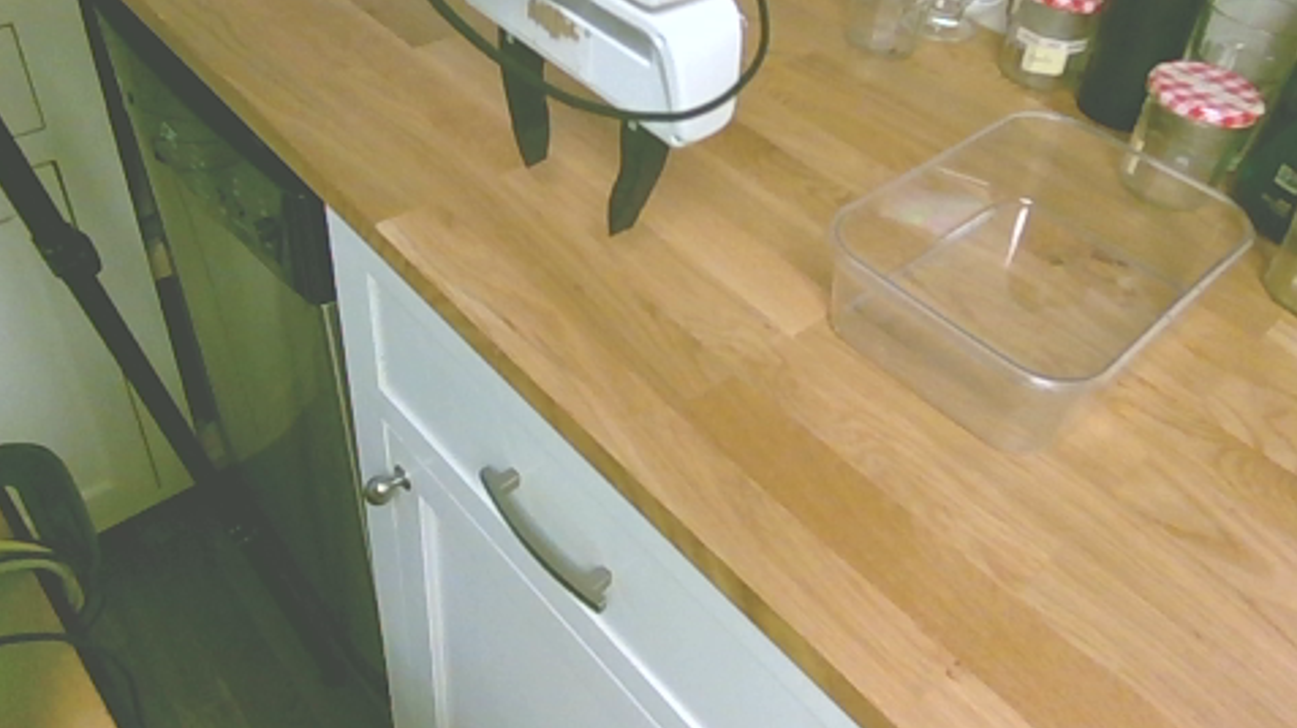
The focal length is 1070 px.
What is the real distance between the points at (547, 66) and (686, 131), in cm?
14.4
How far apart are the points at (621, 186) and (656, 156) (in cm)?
2.8
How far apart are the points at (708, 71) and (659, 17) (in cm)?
3.8
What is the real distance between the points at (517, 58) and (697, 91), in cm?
15.7
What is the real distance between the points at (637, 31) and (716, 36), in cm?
4.3
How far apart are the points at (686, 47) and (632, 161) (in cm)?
10.3
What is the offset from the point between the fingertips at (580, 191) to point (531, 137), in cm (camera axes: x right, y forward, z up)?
-3.1, 0.2, 3.4
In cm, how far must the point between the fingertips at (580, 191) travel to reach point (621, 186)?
6.1
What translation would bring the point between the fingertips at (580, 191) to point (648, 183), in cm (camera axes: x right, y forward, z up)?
4.4, -4.9, 0.3
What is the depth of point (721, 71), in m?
0.529
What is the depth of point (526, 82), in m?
0.639
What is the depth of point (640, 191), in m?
0.615
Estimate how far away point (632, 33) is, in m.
0.539
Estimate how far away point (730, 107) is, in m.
0.548
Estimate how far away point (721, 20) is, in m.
0.518
